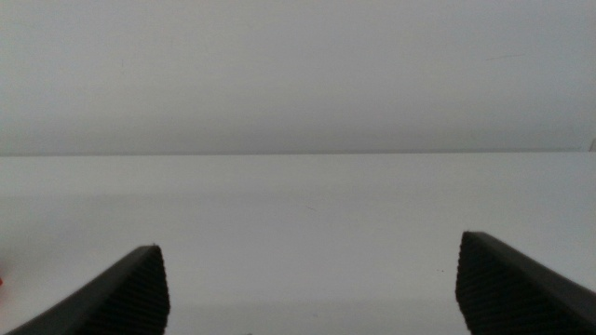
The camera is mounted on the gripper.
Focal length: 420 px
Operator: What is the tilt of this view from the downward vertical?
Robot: 63°
